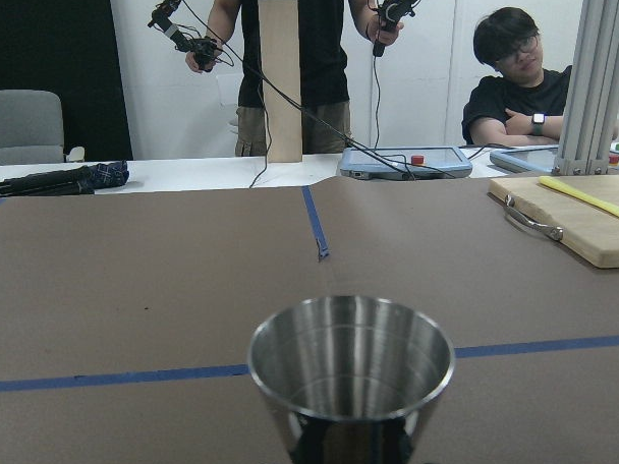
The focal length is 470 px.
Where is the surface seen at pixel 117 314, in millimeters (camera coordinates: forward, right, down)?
(356, -143, 62)

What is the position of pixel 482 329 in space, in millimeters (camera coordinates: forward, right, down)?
(324, 119, 67)

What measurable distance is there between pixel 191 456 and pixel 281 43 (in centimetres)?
108.2

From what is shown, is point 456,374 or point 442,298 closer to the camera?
point 456,374

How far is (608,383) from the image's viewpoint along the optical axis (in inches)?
10.63

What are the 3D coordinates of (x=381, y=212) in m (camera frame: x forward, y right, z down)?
(0.559, 0.085, -0.023)

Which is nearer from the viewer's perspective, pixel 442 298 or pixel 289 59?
pixel 442 298

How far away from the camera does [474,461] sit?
8.73 inches

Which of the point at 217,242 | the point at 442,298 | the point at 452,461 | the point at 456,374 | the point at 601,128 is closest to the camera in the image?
the point at 452,461

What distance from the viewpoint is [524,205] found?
528mm

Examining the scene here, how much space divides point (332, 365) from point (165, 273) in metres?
0.304

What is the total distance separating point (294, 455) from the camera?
133 millimetres

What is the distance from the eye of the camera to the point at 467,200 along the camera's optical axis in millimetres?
588

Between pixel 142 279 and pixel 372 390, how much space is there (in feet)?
1.019

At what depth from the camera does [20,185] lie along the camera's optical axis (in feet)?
2.946

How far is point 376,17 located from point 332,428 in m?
1.363

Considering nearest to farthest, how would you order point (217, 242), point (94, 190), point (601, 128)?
point (217, 242) < point (601, 128) < point (94, 190)

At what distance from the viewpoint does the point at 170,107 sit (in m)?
2.378

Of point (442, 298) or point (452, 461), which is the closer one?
point (452, 461)

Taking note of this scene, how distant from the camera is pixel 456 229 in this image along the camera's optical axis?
500 millimetres

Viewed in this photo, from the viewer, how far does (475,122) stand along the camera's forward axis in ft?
5.416

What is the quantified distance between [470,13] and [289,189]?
219.9 cm

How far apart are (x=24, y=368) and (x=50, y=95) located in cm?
217.2
